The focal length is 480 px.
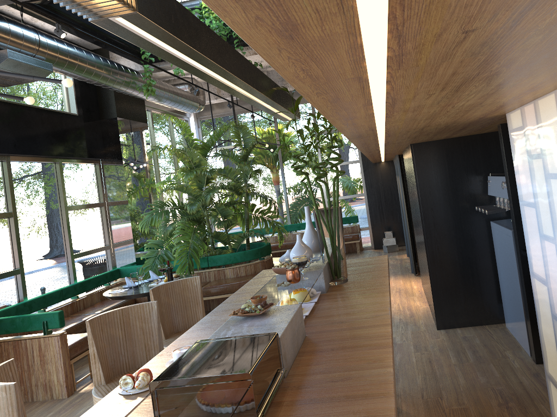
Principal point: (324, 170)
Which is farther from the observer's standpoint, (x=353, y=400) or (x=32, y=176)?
(x=32, y=176)

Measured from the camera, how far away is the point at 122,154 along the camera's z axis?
789 centimetres

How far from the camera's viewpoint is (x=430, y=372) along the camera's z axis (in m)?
4.14

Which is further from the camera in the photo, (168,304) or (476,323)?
(476,323)

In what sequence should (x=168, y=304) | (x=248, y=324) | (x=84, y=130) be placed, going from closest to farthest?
(x=248, y=324)
(x=168, y=304)
(x=84, y=130)

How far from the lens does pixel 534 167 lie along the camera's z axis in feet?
8.99

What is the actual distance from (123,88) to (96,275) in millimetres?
2810

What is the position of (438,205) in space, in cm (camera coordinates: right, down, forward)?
(123, 38, 519)

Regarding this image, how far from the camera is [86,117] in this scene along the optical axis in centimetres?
754

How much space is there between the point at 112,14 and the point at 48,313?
4445 mm

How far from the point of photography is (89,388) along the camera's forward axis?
4.92 meters

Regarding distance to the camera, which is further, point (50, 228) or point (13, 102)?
point (50, 228)

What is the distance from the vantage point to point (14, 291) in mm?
5834

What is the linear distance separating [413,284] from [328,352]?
18.6 feet

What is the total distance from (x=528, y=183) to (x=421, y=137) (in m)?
1.59

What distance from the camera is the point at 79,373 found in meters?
5.43

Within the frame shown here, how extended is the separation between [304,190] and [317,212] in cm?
857

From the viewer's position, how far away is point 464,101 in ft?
7.30

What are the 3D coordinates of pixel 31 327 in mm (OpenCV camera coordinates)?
(-2928, 1573, 4825)

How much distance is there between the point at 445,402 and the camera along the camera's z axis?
359 centimetres

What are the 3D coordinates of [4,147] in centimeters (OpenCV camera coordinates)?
(-385, -26, 581)

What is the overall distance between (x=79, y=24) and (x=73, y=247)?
3.20 metres

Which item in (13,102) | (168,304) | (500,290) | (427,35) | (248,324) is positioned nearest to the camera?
(427,35)
